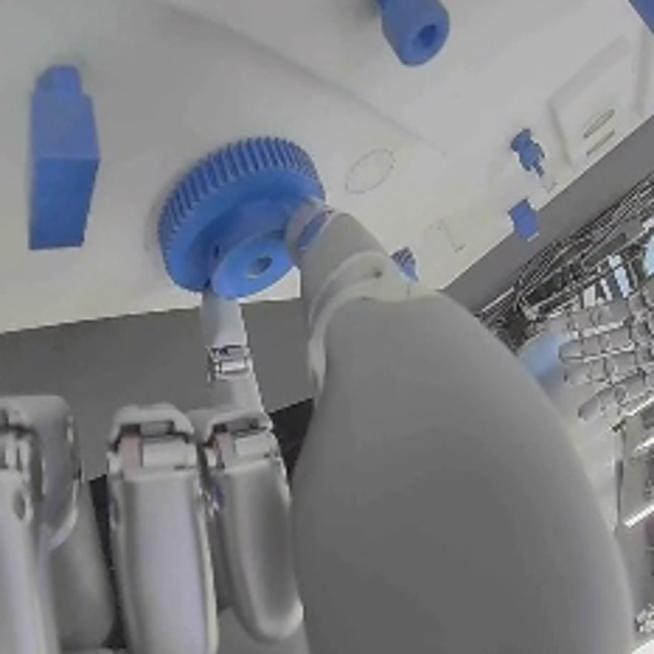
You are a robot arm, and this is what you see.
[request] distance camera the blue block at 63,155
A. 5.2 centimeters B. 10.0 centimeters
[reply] A
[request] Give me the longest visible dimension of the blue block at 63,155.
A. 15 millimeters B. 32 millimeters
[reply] B
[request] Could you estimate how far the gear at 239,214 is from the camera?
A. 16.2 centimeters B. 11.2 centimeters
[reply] B
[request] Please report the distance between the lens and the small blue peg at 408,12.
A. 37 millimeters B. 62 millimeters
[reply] B
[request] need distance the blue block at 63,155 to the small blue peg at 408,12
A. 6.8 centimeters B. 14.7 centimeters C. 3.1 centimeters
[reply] A
